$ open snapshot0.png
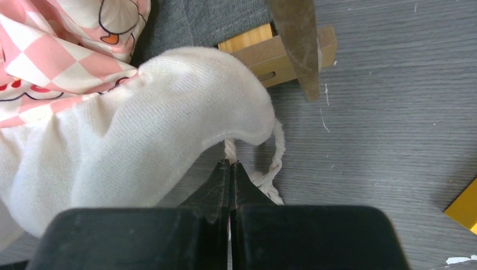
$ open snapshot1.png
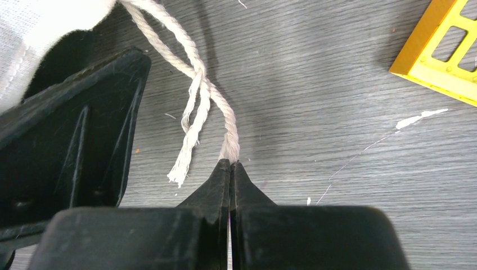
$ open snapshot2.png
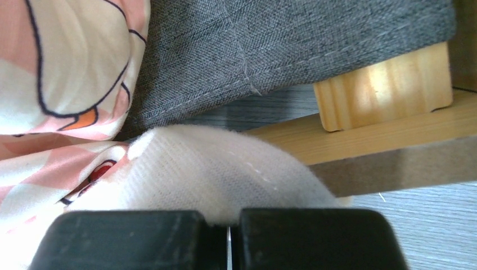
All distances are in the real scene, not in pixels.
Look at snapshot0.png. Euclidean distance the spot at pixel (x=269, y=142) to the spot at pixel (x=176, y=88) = 0.118 metres
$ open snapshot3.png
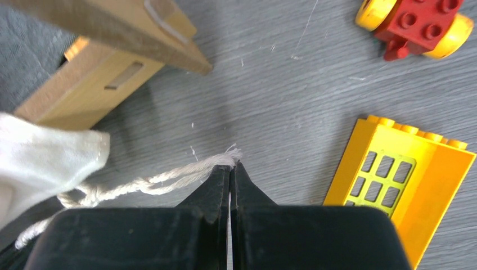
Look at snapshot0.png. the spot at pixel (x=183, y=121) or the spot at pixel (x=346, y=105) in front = The spot at pixel (x=183, y=121)
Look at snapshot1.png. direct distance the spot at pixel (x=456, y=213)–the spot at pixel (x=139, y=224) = 0.201 metres
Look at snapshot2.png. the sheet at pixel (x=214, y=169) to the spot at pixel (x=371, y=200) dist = 0.131 metres
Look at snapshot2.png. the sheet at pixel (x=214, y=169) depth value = 0.061 metres
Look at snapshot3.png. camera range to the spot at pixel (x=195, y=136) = 0.199 metres
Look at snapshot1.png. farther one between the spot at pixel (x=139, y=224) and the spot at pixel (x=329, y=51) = The spot at pixel (x=329, y=51)
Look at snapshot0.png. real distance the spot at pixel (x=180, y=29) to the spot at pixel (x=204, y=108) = 0.074 metres
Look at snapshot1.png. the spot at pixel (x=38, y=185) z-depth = 0.097 metres
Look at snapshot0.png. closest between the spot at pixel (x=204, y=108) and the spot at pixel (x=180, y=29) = The spot at pixel (x=204, y=108)
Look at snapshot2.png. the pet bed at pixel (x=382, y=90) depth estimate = 0.072 metres
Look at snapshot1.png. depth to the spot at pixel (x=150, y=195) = 0.222 metres
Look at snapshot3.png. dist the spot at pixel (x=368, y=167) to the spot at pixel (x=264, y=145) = 0.083 metres
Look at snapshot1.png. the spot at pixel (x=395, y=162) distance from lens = 0.156 metres
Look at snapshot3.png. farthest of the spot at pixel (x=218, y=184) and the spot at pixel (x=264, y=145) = The spot at pixel (x=264, y=145)
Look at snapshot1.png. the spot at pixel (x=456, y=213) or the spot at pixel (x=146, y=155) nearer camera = The spot at pixel (x=456, y=213)
